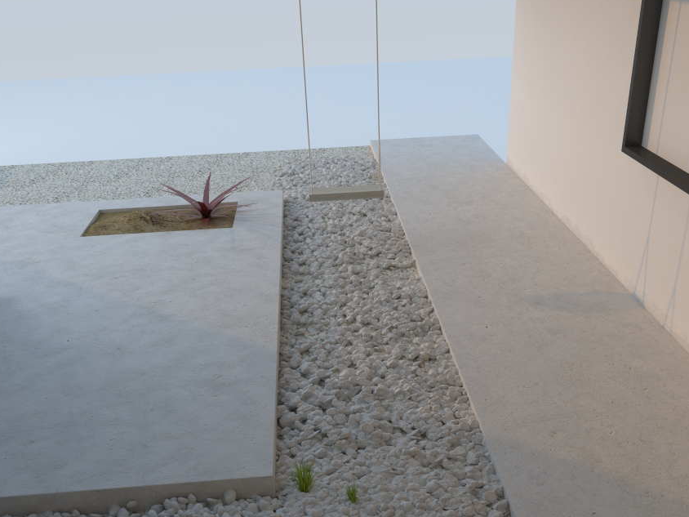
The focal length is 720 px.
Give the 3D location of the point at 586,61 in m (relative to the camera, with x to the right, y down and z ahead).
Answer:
(1.45, -1.18, 4.40)

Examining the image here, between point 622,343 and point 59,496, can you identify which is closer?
point 59,496

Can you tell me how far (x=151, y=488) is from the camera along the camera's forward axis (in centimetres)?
254

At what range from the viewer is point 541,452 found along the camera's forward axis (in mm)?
2696

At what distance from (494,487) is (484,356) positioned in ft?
2.90

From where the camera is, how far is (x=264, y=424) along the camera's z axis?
9.33ft

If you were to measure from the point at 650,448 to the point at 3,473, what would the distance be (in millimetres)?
2430

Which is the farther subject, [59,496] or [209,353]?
[209,353]

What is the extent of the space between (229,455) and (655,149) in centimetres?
247

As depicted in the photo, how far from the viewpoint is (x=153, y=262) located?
4.42 m

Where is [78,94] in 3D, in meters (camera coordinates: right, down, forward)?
(-5.08, -3.12, 14.12)

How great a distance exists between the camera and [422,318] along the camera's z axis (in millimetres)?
3843

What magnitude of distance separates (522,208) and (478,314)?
169 cm

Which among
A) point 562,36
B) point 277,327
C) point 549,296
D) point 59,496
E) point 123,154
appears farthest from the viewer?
point 123,154

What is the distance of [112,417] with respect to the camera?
2.93m

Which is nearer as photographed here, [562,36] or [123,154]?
[562,36]

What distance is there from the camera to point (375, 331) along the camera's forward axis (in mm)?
3741

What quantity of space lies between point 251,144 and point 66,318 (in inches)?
259

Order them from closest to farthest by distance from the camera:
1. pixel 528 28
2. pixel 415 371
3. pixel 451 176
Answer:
1. pixel 415 371
2. pixel 528 28
3. pixel 451 176

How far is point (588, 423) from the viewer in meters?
2.85

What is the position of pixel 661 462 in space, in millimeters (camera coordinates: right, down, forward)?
(1178, 757, 2613)

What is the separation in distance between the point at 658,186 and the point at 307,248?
2.17m

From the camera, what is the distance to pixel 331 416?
3020mm
